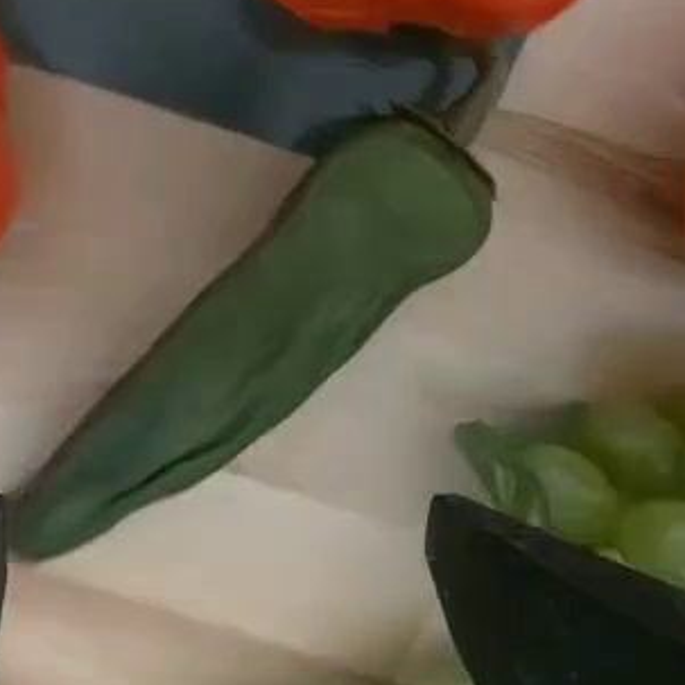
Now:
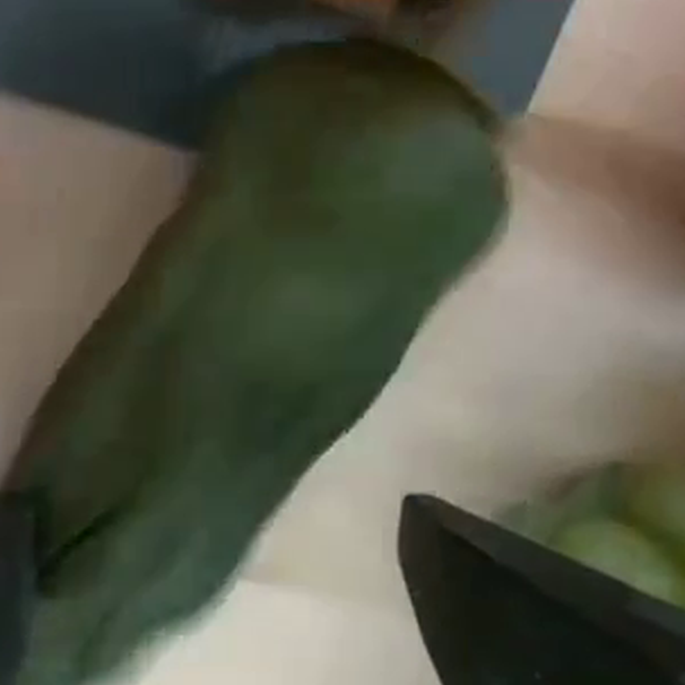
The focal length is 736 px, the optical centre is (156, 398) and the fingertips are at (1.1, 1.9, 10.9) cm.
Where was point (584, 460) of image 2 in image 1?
[548, 398]
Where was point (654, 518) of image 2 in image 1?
[597, 444]
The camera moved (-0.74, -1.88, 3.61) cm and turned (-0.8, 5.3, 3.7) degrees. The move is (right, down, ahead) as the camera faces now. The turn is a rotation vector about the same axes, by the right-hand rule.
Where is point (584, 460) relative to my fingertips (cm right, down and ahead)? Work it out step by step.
Match in image 1: (548, 398)
Lens distortion: small
Without the rotation = (548, 398) rotated by (0.8, -5.3, -3.7) degrees = (464, 366)
Disparity in x = 464 − 584 = -120 px
Pixels from centre = 464 − 156 = 308 px
Depth = (focal length × move right − pixels from centre × move ahead) ÷ disparity = (736 × (-0.74) − 308 × 3.61) ÷ (-120) = (-544.64 − 1111.88) ÷ (-120) = -1656.52 ÷ (-120) = 13.8 cm
Right of the camera = (x − centre x) × depth ÷ focal length = (584 − 156) × 13.8 ÷ 736 = 8.0 cm
Down from the camera = (y − centre y) × depth ÷ focal length = (460 − 398) × 13.8 ÷ 736 = 1.2 cm
From the fingertips = (right, down, depth) − fingertips = (8.0, 1.2, 13.8) − (1.1, 1.9, 10.9) = (6.9, -0.7, 2.9) cm
Is that point where the fingertips would close? no
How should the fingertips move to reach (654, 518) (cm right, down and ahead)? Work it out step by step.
Match in image 1: (597, 444)
Lens distortion: small
Without the rotation = (597, 444) rotated by (0.8, -5.3, -3.7) degrees = (511, 407)
Disparity in x = 511 − 654 = -143 px
Pixels from centre = 511 − 156 = 355 px
Depth = (focal length × move right − pixels from centre × move ahead) ÷ disparity = (736 × (-0.74) − 355 × 3.61) ÷ (-143) = (-544.64 − 1281.55) ÷ (-143) = -1826.19 ÷ (-143) = 12.8 cm
Right of the camera = (x − centre x) × depth ÷ focal length = (654 − 156) × 12.8 ÷ 736 = 8.7 cm
Down from the camera = (y − centre y) × depth ÷ focal length = (518 − 398) × 12.8 ÷ 736 = 2.1 cm
From the fingertips = (right, down, depth) − fingertips = (8.7, 2.1, 12.8) − (1.1, 1.9, 10.9) = (7.6, 0.2, 1.9) cm
Is that point where the fingertips would close? no
